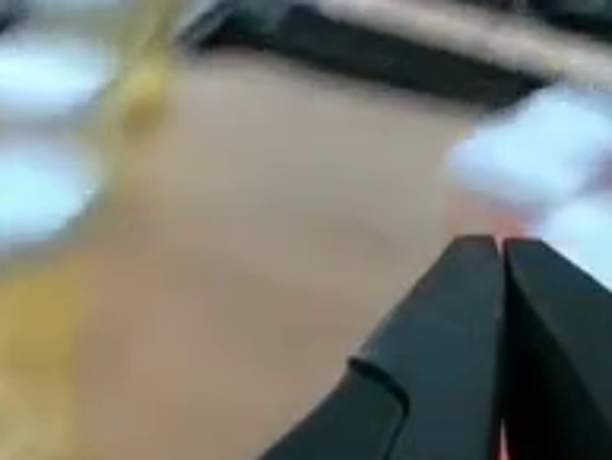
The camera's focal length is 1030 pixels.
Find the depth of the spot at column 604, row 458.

6.8 cm

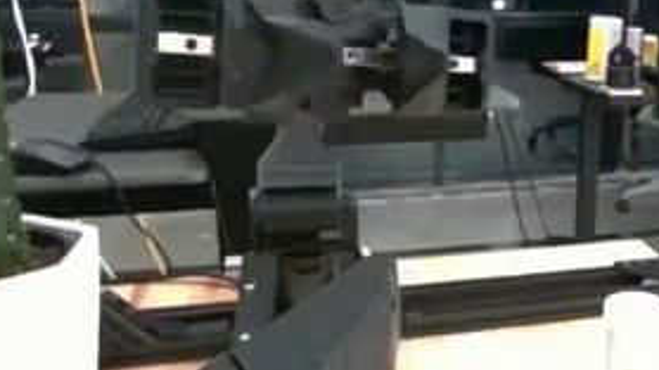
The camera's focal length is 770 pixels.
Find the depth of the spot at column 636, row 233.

313.7 cm

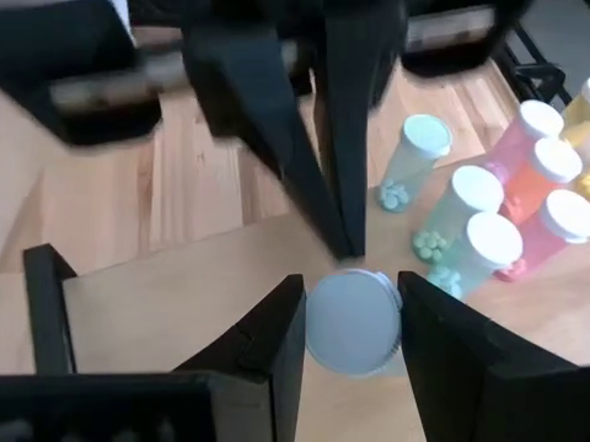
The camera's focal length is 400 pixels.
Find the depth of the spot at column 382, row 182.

24.5 cm

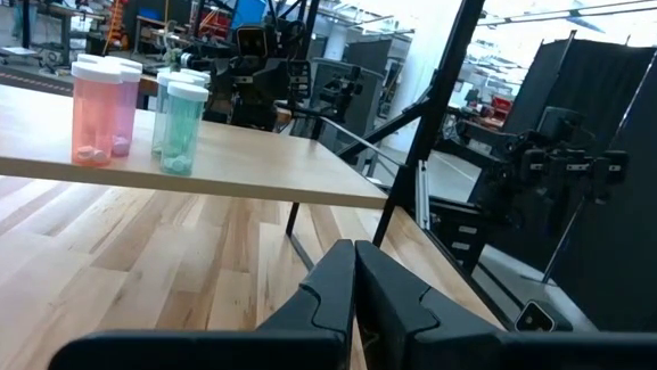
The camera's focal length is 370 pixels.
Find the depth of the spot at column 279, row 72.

58.4 cm

